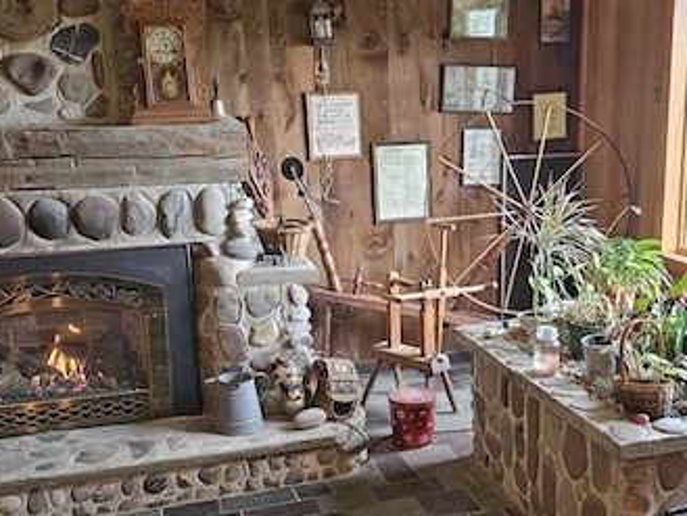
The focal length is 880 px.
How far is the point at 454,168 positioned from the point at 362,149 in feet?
1.94

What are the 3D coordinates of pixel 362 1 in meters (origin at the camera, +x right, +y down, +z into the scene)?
(0.11, -1.41, 4.92)

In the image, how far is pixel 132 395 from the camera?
12.9 feet

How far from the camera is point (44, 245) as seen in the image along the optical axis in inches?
145

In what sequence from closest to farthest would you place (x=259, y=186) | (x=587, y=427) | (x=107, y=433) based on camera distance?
(x=587, y=427) < (x=107, y=433) < (x=259, y=186)

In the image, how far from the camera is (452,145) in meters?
5.17

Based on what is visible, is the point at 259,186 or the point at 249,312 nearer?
the point at 249,312

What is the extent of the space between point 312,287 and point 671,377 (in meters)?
2.50

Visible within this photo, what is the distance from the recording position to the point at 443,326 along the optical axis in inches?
185

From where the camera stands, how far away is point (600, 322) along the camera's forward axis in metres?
3.21

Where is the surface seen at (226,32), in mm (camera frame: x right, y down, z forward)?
(-602, -1176, 4753)

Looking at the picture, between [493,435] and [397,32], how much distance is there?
247cm

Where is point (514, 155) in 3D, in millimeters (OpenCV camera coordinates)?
(1043, -618, 5287)

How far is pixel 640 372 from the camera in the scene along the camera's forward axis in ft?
8.90

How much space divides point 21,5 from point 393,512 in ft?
8.33

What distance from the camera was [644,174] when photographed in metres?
4.86

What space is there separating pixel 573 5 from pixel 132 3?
2.73 metres

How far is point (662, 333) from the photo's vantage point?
2.91 metres

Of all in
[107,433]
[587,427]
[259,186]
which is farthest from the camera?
[259,186]

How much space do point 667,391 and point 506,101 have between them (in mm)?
2899

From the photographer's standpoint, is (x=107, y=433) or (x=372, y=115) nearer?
(x=107, y=433)

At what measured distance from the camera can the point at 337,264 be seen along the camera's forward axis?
201 inches
